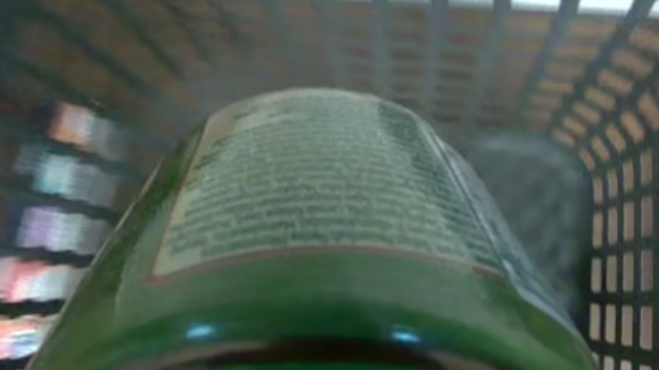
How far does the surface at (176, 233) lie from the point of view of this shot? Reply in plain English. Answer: I'd say 71 mm.
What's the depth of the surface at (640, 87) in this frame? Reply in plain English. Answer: It's roughly 307 mm from the lens.
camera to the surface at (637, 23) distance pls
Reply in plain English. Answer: Looks like 268 mm.
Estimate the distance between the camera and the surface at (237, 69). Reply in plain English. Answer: Maybe 414 mm.
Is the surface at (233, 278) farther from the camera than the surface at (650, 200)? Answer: No
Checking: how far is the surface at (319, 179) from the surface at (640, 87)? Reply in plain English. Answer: My estimate is 312 mm.
